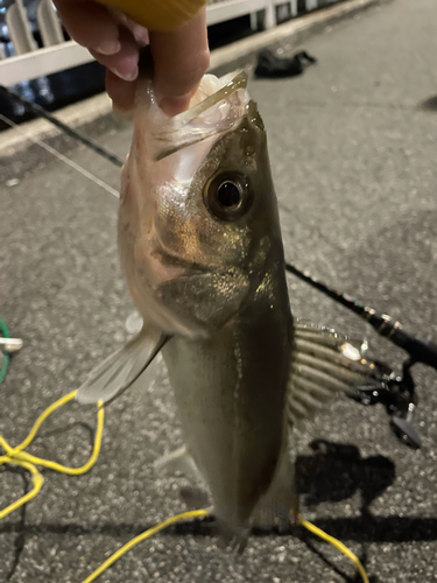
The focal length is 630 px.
distance from camera to the fishing reel: 59.9 centimeters
